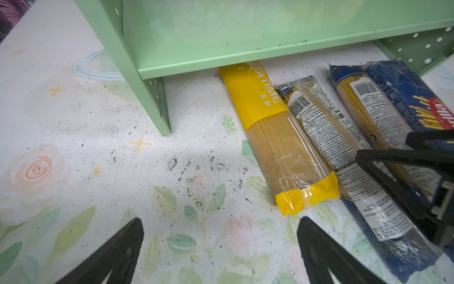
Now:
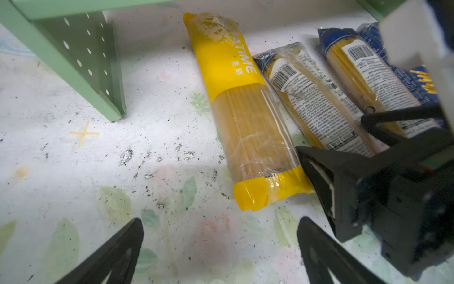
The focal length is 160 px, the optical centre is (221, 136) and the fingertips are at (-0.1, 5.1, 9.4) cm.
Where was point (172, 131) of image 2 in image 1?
[207, 145]
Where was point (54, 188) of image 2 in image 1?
[121, 184]
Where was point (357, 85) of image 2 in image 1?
[362, 116]
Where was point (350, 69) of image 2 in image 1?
[356, 102]
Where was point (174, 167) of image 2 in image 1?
[208, 174]
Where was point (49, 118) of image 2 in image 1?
[114, 130]
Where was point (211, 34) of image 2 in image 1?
[240, 70]
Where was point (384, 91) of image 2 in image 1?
[384, 124]
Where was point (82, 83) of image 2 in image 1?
[154, 110]
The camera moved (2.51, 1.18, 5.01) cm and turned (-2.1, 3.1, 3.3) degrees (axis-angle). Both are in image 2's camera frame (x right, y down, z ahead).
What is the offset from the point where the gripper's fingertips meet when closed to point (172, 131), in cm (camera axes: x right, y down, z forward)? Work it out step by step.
In image 1: (207, 145)
Lens distortion: small
Corrected for the turn = (207, 145) rotated by (2.1, -3.1, -3.3) degrees = (199, 140)
Parallax in x = 199 - 172 = 27 px
Pixels from centre = 199 - 221 = -22 px
Depth = (focal length * move right - pixels from centre * move ahead) / parallax = (160 * 2.51 - (-22) * 5.01) / 27 = (401.6 - (-110.22)) / 27 = 511.82 / 27 = 19.0 cm
Right of the camera = (x - centre x) * depth / focal length = (172 - 221) * 19.0 / 160 = -5.8 cm
Down from the camera = (y - centre y) * depth / focal length = (131 - 136) * 19.0 / 160 = -0.6 cm
From the fingertips = (right, down, depth) - fingertips = (-5.8, -0.6, 19.0) - (-0.1, 5.1, 9.4) = (-5.7, -5.7, 9.6) cm
Between the fingers? no
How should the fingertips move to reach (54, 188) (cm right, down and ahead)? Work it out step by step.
In image 1: (121, 184)
Lens distortion: small
Corrected for the turn = (121, 184) rotated by (2.1, -3.1, -3.3) degrees = (113, 185)
Parallax in x = 113 - 54 = 59 px
Pixels from centre = 113 - 221 = -108 px
Depth = (focal length * move right - pixels from centre * move ahead) / parallax = (160 * 2.51 - (-108) * 5.01) / 59 = (401.6 - (-541.08)) / 59 = 942.68 / 59 = 16.0 cm
Right of the camera ~ -16.7 cm
Down from the camera ~ 4.9 cm
From the fingertips = (right, down, depth) - fingertips = (-16.7, 4.9, 16.0) - (-0.1, 5.1, 9.4) = (-16.6, -0.2, 6.6) cm
Between the fingers? no
